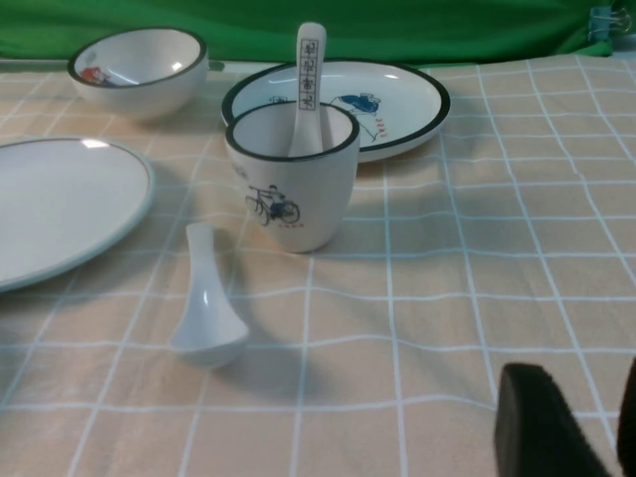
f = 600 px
Question: What depth would a depth sensor at the camera report for the spoon at 207,311? Measure in mm. Don't use digits.
Answer: Three hundred forty millimetres.

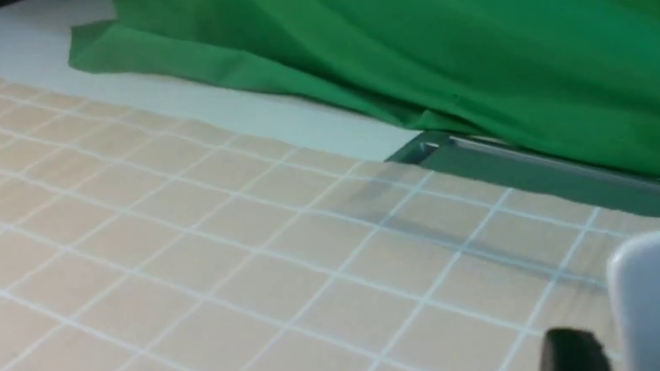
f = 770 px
Question: What depth would a depth sensor at the camera report for point 595,172? Measure in mm. Don't use digits.
Answer: Three hundred ninety-six millimetres.

